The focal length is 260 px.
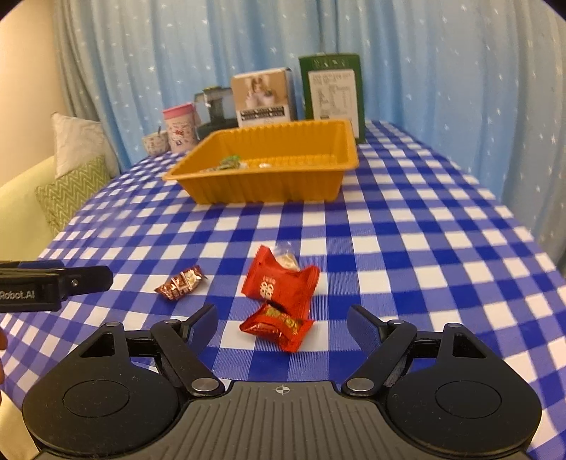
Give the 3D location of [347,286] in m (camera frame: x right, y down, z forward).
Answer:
(0.058, 0.036, 0.228)

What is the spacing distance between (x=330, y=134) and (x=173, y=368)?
0.467 metres

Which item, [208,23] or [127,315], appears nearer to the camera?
[127,315]

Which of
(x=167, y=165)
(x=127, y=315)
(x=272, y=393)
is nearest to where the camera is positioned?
(x=272, y=393)

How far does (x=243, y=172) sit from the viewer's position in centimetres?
31.9

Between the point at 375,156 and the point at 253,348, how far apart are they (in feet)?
1.347

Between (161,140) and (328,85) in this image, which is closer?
(328,85)

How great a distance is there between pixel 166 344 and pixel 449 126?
93.7 centimetres

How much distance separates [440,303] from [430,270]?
41mm

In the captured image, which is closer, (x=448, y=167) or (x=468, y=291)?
(x=468, y=291)

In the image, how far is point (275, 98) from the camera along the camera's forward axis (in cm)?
55.8

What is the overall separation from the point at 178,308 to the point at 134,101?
1.290 metres

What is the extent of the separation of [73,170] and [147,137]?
64.0 cm

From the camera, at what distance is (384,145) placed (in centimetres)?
51.6

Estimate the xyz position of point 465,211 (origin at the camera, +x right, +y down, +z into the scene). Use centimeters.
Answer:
(24.5, -4.5, 29.2)

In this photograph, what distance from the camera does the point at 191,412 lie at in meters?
0.046

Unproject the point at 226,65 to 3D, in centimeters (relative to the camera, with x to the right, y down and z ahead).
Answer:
(-20.4, -65.4, 79.2)

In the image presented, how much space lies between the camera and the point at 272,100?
22.16 inches

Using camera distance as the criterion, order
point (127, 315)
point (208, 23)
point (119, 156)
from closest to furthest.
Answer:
point (127, 315)
point (208, 23)
point (119, 156)

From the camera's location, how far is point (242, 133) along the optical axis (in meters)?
0.481

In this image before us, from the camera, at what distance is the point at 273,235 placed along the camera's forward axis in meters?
0.306

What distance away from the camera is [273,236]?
0.304m

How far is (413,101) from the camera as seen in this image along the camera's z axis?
2.243ft
